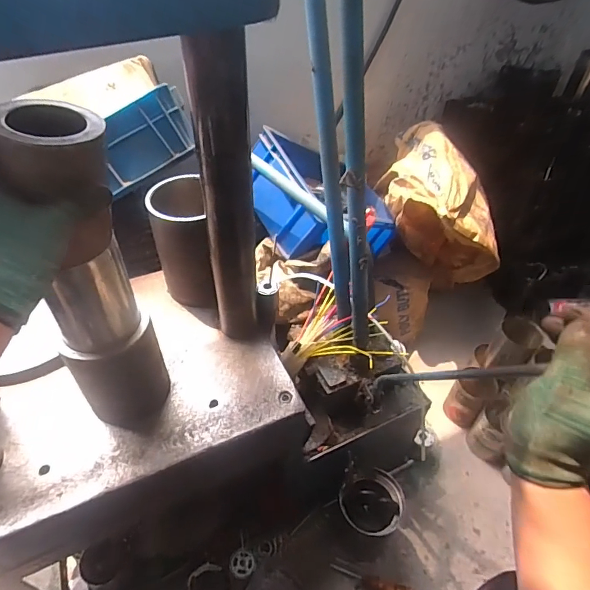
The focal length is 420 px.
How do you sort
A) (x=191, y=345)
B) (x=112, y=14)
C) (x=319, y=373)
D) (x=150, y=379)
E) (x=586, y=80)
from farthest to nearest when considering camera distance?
(x=586, y=80) → (x=319, y=373) → (x=191, y=345) → (x=150, y=379) → (x=112, y=14)

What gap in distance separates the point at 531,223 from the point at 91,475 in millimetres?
1351

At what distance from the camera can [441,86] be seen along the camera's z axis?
1.35 metres

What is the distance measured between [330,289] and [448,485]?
574 mm

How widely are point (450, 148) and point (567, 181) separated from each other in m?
0.45

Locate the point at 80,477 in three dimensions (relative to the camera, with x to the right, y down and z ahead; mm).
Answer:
(-269, 229, 528)

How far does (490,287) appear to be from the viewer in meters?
1.48

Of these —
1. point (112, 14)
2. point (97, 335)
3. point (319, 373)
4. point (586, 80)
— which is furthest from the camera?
point (586, 80)

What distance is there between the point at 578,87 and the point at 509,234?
471mm

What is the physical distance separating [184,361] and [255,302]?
0.475 ft

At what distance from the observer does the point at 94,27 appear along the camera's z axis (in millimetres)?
320

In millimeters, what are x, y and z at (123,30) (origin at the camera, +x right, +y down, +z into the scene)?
(-139, -214, 338)

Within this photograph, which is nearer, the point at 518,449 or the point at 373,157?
the point at 518,449

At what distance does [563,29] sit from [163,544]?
191.0 centimetres

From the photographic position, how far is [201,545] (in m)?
0.82

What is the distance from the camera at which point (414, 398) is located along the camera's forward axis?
2.768 ft

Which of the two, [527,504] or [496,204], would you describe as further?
[496,204]

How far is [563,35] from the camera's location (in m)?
1.45

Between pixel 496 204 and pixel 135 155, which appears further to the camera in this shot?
pixel 496 204

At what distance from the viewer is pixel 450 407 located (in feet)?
3.56

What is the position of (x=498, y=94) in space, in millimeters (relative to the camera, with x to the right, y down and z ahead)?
(652, -646, 1372)

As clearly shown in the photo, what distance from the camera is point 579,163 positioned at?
123.7 centimetres

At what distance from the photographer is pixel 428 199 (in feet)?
3.28
